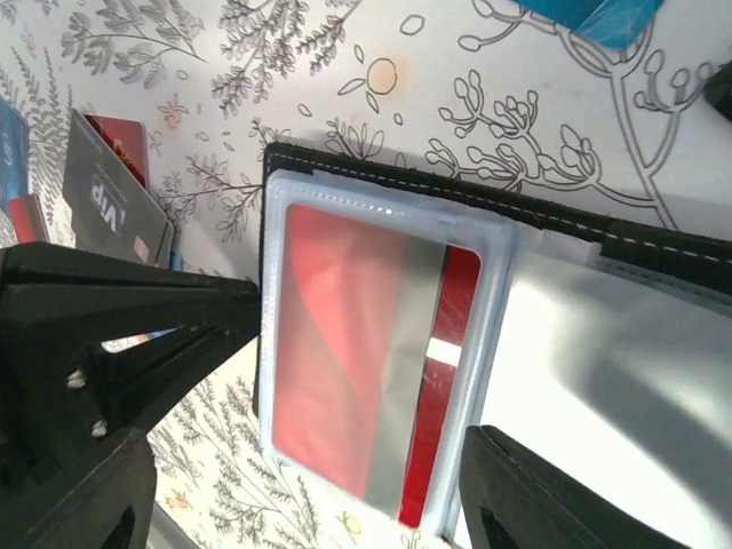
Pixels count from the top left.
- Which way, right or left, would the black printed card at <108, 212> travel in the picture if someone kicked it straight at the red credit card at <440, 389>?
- Right.
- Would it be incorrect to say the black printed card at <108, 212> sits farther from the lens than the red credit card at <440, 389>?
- No.
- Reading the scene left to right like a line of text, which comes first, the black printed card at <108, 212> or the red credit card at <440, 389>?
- The black printed card.
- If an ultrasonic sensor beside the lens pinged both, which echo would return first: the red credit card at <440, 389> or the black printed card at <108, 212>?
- The red credit card.
